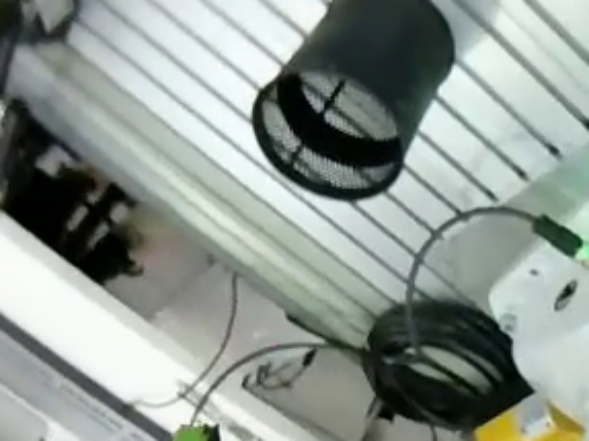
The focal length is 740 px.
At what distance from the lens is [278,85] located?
36.6cm

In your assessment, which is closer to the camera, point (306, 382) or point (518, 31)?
point (518, 31)

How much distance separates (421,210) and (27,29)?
30.6cm

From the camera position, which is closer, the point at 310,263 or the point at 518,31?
the point at 518,31

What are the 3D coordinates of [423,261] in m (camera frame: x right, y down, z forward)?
(0.095, 0.030, 0.544)

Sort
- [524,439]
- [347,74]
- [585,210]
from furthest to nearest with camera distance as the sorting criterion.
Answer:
1. [524,439]
2. [585,210]
3. [347,74]

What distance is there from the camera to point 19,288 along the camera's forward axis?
620 millimetres

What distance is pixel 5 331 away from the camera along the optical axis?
0.675 meters

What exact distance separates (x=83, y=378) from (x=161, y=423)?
0.086 metres

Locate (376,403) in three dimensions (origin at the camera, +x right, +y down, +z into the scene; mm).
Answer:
(73, 167, 667)

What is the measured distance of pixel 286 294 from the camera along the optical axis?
642 millimetres

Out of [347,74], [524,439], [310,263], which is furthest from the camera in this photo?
[310,263]

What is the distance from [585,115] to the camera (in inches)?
15.96

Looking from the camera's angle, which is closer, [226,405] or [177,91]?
[177,91]

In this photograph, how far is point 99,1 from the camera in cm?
50.0

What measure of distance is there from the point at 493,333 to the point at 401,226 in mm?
114

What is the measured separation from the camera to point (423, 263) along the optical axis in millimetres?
549

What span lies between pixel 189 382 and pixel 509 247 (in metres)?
0.289

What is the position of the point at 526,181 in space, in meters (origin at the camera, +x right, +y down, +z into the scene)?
(0.145, -0.025, 0.453)

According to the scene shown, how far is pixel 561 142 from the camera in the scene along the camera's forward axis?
16.71 inches

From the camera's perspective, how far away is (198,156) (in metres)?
0.568

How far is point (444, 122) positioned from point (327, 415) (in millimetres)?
321

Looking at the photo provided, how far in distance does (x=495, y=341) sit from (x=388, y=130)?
0.258 m
